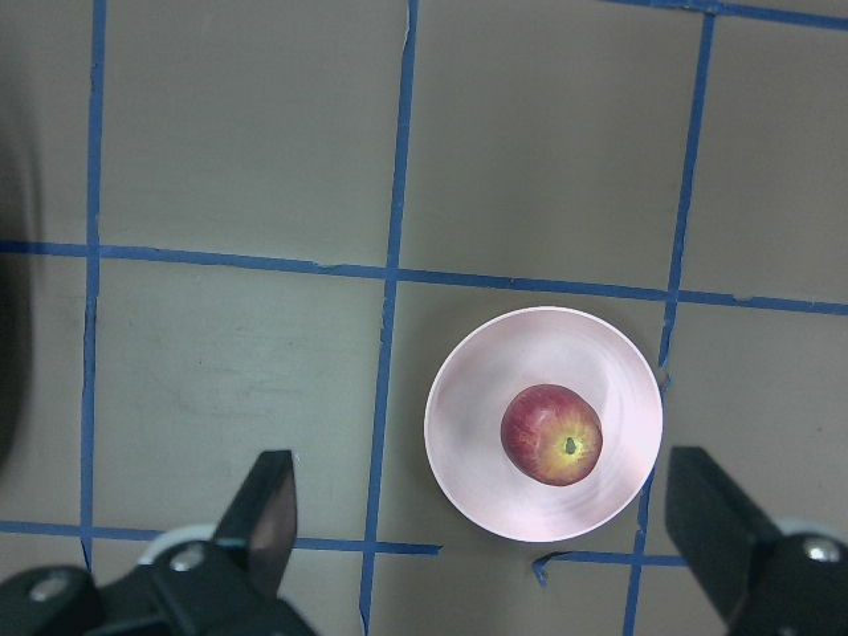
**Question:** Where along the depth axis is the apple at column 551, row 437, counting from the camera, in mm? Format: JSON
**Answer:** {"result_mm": 456}

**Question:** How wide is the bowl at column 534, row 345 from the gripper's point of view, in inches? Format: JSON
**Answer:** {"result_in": 8}

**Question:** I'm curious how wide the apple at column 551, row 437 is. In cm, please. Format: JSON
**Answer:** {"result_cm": 8}

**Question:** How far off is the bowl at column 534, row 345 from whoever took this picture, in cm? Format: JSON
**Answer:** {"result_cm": 52}

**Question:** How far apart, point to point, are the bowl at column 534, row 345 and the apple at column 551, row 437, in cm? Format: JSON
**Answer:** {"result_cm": 9}

